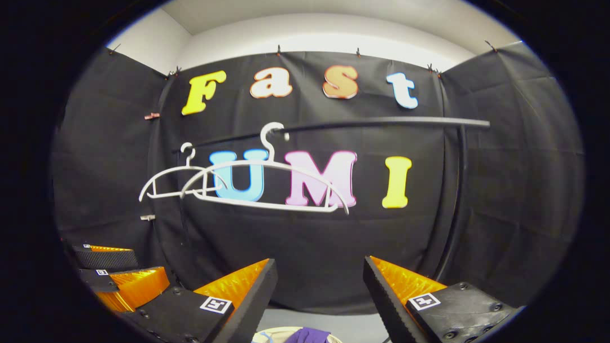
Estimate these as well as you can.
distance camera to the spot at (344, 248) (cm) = 86.3
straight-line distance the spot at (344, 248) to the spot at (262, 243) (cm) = 44.0
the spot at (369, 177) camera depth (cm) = 85.5
